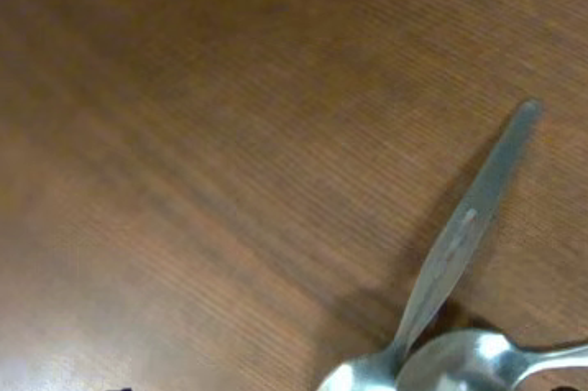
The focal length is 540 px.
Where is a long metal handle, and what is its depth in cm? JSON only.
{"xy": [452, 250], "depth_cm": 17.5}
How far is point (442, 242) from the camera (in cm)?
17.6
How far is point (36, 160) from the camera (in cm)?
21.3
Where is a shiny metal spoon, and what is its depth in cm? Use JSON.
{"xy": [463, 373], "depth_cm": 16.5}
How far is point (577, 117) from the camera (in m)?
0.17
